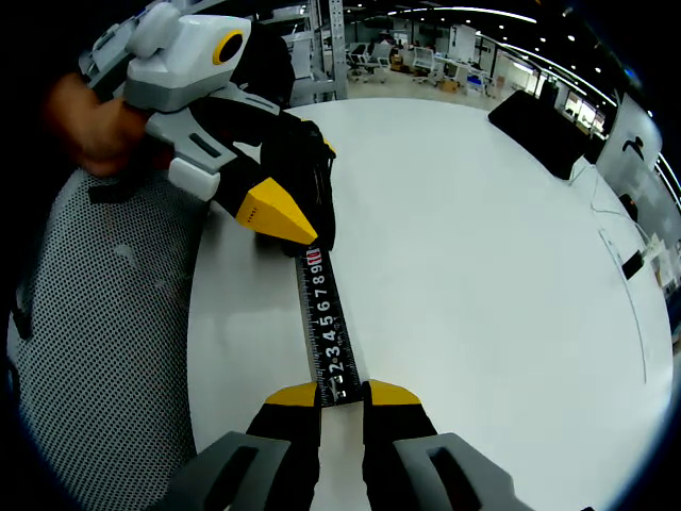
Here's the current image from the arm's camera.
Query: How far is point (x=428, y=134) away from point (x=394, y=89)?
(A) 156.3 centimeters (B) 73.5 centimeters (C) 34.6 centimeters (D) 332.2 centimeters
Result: D
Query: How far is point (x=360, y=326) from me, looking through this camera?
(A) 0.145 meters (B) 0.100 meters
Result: A
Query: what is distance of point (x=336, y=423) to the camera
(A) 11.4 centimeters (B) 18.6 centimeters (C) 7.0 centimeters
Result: A
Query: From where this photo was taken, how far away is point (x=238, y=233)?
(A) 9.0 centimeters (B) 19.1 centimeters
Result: B
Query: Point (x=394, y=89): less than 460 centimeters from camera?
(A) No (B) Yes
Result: B
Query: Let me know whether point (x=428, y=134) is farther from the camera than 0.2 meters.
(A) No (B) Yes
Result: B
